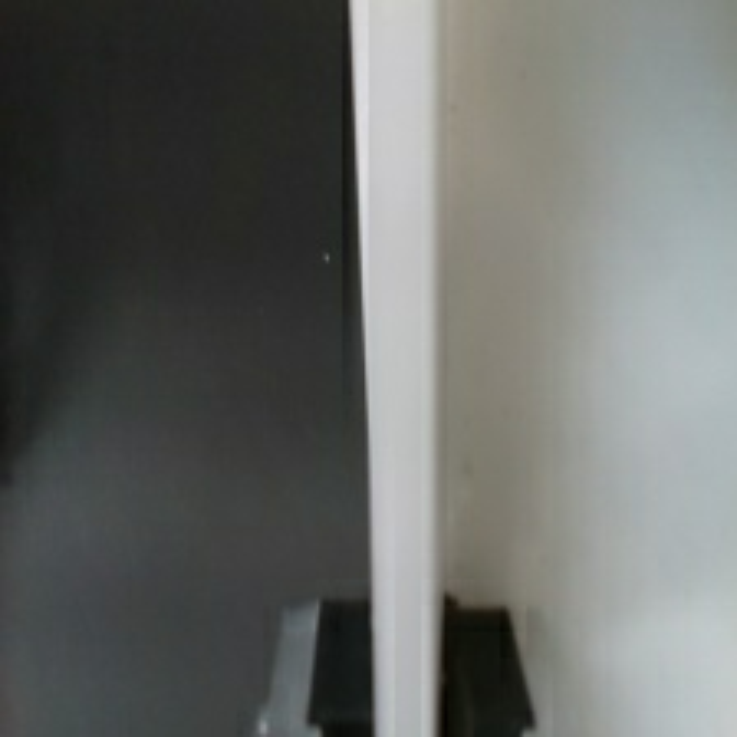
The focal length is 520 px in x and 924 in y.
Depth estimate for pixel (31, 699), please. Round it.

33 cm

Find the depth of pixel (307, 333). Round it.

16 cm

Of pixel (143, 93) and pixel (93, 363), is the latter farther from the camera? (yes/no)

yes

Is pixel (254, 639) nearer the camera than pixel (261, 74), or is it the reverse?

pixel (261, 74)

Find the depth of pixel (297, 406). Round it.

17 cm

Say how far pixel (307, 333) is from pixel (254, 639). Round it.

8 cm

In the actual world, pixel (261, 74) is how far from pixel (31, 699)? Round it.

30 cm

